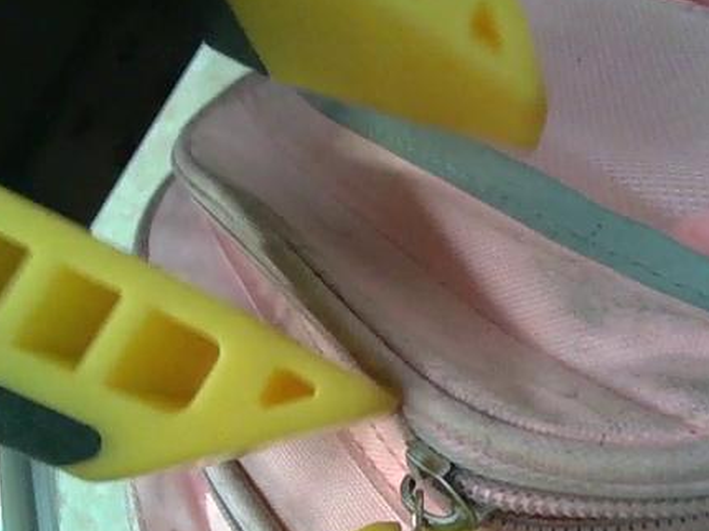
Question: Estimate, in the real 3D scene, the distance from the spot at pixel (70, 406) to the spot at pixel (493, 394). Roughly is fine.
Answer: 5 centimetres.

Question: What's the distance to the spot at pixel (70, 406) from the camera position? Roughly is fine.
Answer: 7 centimetres.

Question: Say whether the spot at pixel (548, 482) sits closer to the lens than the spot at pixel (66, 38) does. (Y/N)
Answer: Y.

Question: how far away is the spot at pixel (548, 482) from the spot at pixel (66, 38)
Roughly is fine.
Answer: 10 centimetres.

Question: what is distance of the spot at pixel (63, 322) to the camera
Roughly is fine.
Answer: 8 centimetres.

